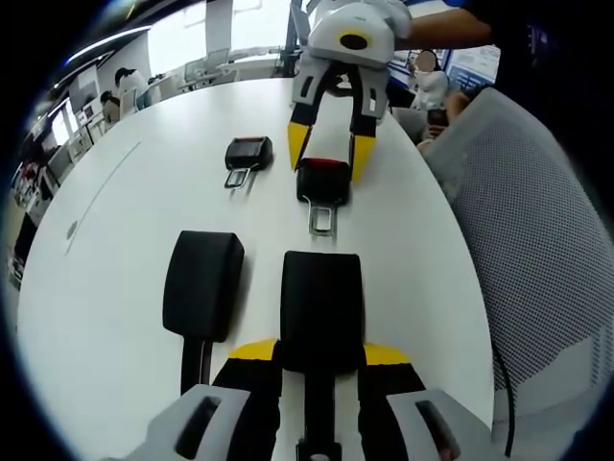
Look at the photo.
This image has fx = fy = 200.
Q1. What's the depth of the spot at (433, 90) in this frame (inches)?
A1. 44.5

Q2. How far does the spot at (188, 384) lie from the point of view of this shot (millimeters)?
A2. 92

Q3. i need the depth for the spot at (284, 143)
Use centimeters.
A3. 25.0

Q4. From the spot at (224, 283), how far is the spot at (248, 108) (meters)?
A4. 0.381

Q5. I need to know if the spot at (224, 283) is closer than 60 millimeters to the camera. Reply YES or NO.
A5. NO

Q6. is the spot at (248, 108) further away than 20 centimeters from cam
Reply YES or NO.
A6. YES

